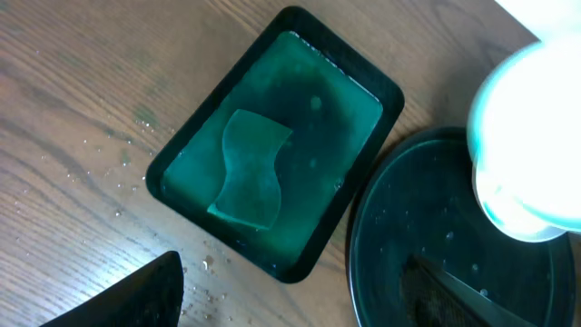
1. what is distance between the surface at (224, 292) and the surface at (363, 175)
(A) 4.7in
(B) 7.9in
(B)
2. The surface at (363, 175) — depth?
(A) 13.6in
(B) 29.2in
(A)
3. Could you estimate how far the surface at (482, 270) is from the camera?
(A) 8.5in
(B) 15.6in
(B)
